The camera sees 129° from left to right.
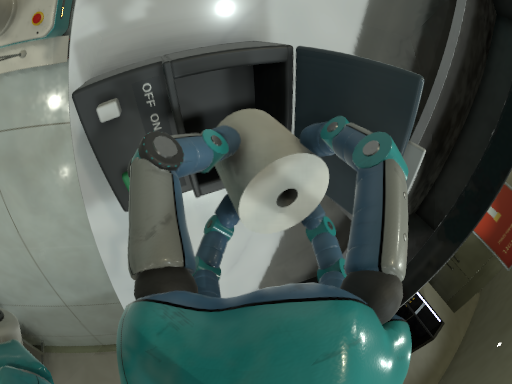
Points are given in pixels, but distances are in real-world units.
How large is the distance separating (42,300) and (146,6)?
91.55 inches

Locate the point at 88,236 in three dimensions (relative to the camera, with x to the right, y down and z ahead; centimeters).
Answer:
(-102.2, 27.2, 111.1)

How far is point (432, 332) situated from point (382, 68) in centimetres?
409.6

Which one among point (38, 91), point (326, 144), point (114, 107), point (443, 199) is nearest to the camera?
point (326, 144)

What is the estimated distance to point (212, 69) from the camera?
0.455ft

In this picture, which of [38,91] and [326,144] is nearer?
[326,144]

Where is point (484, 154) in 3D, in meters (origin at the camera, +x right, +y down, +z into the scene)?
(0.244, -0.040, 0.153)

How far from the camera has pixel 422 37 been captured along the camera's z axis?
10.76 inches

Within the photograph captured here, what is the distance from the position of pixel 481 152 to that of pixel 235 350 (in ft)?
1.79

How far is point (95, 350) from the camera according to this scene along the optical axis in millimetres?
1886

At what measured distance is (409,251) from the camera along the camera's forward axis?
32.3cm

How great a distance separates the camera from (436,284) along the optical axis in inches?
111.22

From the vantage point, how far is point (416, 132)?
10.43 inches

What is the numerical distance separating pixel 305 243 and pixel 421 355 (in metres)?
4.69

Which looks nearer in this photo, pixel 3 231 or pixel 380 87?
pixel 380 87

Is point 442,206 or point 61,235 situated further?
point 61,235

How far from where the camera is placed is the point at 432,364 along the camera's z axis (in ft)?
8.06

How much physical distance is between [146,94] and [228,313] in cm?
15.6

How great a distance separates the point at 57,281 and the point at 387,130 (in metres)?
2.04

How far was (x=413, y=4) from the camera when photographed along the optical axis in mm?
223

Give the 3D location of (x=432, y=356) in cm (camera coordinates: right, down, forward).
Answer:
(339.5, 316.5, 260.7)

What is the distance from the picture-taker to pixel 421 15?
0.791ft

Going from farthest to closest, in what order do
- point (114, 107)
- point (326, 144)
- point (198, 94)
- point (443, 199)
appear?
point (443, 199), point (198, 94), point (114, 107), point (326, 144)
